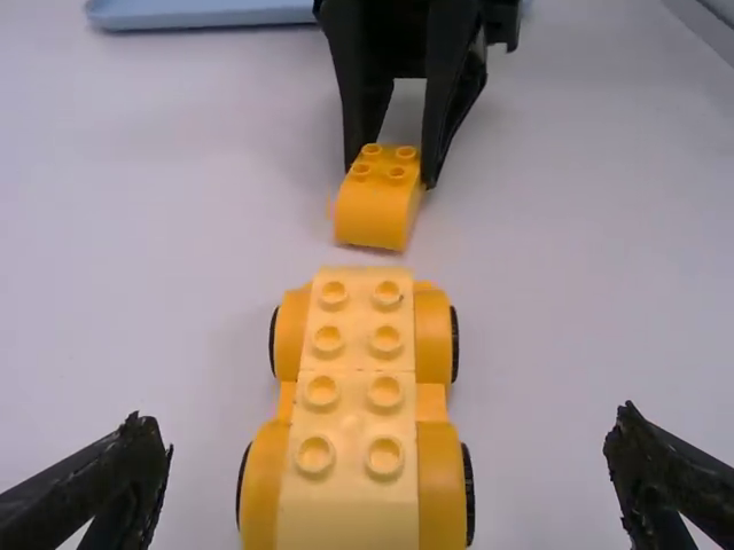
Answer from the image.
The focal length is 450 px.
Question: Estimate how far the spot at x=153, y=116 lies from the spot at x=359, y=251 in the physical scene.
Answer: 7.3 inches.

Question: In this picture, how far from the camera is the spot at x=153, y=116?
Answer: 11.3 inches.

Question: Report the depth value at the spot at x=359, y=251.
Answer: 8.0 inches.

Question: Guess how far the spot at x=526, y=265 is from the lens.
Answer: 7.7 inches.

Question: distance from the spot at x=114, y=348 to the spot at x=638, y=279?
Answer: 8.5 inches.

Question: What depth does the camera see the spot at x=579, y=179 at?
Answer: 9.2 inches.

